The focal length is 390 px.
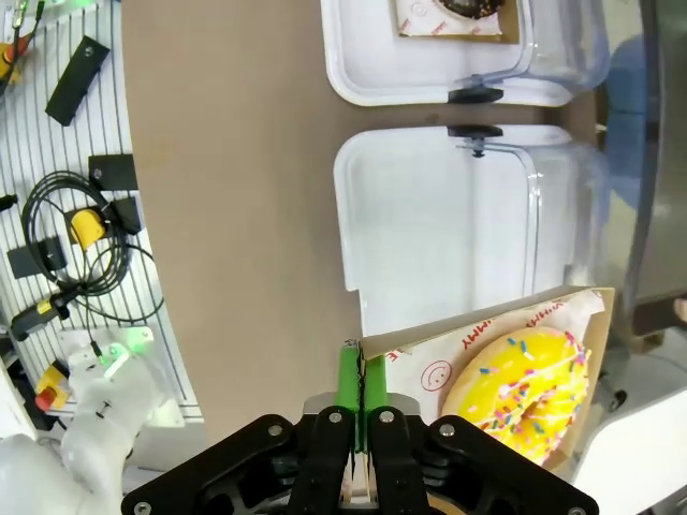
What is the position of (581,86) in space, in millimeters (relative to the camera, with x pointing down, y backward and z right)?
(-229, -397, 296)

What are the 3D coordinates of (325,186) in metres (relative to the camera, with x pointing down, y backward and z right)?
(-0.091, -0.439, -0.026)

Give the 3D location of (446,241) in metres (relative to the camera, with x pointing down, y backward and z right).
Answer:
(-0.030, -0.467, 0.119)

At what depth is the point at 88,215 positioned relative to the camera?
1.753 ft

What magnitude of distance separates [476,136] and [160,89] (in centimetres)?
35.7

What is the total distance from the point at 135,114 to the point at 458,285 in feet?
1.50

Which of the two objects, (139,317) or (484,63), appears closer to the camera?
(484,63)

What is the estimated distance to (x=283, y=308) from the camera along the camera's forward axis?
48.6 centimetres

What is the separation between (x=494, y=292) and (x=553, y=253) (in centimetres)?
10.0

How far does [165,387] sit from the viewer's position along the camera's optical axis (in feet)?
2.22

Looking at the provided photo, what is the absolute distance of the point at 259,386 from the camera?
525 millimetres

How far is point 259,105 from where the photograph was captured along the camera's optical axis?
1.318 feet

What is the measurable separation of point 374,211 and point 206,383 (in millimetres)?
337

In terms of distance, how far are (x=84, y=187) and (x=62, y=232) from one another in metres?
0.12

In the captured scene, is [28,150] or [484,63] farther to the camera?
[28,150]

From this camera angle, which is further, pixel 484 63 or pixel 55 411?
pixel 55 411

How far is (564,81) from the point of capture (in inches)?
15.44

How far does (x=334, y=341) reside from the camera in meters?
0.51

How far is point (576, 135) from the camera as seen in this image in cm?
43.0

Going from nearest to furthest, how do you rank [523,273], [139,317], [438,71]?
[438,71] < [523,273] < [139,317]

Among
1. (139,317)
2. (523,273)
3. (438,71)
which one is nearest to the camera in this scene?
(438,71)

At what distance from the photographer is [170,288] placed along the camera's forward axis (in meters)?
0.47

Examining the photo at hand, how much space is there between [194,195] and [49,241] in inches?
15.33
